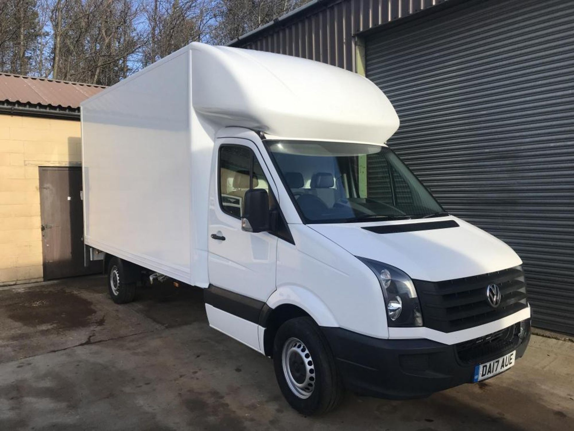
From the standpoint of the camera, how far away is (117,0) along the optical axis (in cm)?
2161

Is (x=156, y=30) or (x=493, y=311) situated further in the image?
(x=156, y=30)

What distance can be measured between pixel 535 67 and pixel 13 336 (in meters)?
7.43

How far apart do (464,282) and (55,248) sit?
8.63m

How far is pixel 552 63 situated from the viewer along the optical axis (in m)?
5.77

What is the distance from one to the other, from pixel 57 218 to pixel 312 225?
25.3 ft

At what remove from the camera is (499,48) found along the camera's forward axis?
625 cm

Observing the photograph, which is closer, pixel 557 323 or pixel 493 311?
pixel 493 311

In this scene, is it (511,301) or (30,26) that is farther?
(30,26)

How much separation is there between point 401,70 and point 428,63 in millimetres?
495

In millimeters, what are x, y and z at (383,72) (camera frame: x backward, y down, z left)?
(-7758, -2332, -1574)

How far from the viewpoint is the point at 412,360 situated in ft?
10.4

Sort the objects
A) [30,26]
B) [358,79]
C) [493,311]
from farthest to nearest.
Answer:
[30,26]
[358,79]
[493,311]

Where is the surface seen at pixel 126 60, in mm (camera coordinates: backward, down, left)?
(-21797, -7144, 7378)

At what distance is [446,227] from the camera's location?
401cm

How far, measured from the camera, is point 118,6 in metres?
21.7

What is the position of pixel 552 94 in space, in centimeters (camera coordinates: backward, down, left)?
(-578, -148, -323)

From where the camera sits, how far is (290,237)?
378 cm

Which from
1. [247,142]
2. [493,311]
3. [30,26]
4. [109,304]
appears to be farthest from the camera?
[30,26]

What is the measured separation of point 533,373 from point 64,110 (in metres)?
9.20

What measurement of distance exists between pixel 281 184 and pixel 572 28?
14.0 feet

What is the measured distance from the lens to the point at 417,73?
725 cm

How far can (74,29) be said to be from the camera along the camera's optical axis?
21.1m
